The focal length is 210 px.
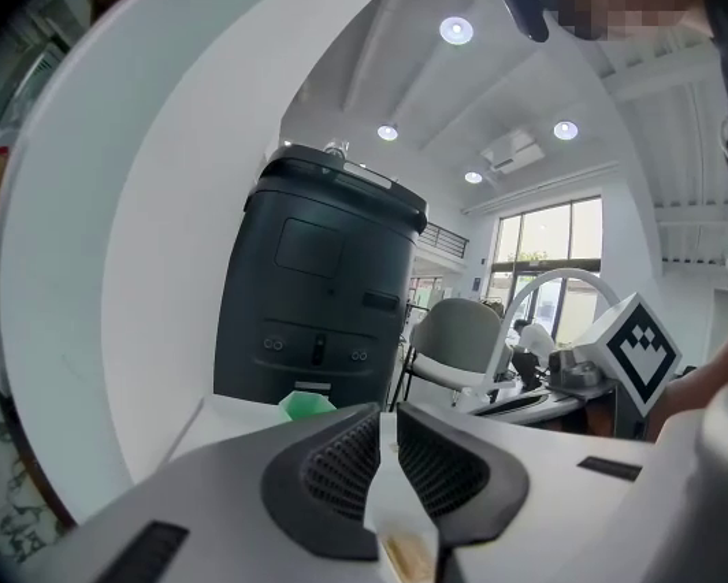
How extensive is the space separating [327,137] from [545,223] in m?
6.286

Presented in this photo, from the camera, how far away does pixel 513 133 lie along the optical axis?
10.842ft

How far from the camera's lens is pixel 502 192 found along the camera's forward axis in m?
4.779

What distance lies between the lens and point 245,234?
1.585ft

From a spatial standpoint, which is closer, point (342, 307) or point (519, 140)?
point (342, 307)

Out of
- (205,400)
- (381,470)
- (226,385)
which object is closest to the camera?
(381,470)

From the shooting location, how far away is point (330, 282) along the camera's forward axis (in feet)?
1.712

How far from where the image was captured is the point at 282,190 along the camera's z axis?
48.2 centimetres

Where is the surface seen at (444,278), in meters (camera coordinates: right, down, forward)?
(2.697, -0.458, 6.646)

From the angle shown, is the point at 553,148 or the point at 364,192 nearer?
the point at 364,192

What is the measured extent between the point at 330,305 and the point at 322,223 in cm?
20.8

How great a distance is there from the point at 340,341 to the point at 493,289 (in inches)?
246.58

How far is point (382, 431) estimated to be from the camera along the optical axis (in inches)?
12.57

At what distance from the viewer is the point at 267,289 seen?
47.9 cm

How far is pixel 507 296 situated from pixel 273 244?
20.099 feet

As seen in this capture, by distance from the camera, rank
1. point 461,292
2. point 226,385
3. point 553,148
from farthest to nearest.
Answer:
point 461,292 > point 553,148 > point 226,385

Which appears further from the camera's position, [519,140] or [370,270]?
[519,140]

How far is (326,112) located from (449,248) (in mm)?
5403

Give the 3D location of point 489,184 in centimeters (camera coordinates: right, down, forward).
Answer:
(371.6, -334.3, 523.5)

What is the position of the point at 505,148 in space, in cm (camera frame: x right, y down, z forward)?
(334.4, -358.3, 380.9)

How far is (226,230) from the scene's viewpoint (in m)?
0.274

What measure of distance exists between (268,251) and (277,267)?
0.044 meters

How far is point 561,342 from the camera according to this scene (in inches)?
128.81
